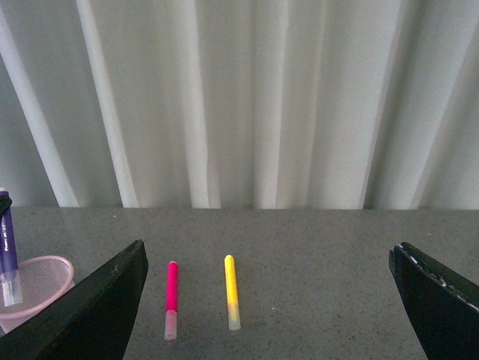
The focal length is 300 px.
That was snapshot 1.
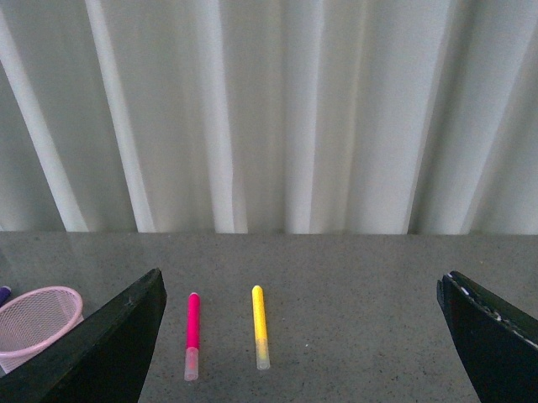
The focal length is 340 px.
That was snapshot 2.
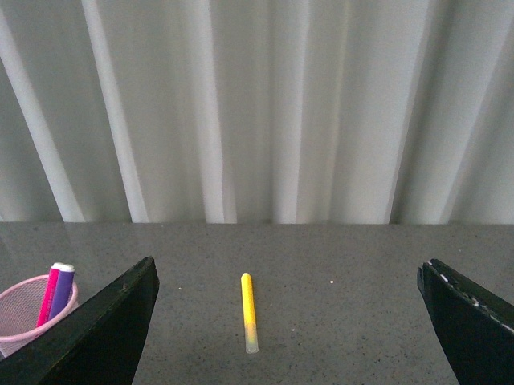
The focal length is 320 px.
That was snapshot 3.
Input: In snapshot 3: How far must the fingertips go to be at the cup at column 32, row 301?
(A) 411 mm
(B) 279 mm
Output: A
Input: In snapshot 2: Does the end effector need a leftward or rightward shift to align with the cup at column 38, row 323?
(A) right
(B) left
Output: B
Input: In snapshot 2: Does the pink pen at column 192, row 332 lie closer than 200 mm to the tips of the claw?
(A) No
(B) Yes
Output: A
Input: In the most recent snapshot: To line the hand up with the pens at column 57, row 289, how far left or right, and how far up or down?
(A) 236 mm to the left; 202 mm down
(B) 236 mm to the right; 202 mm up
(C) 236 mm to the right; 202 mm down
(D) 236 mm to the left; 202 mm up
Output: A
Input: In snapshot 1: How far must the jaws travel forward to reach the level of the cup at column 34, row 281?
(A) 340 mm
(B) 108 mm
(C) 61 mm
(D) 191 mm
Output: D
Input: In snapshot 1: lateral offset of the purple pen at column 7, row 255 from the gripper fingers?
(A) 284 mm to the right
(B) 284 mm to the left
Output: B
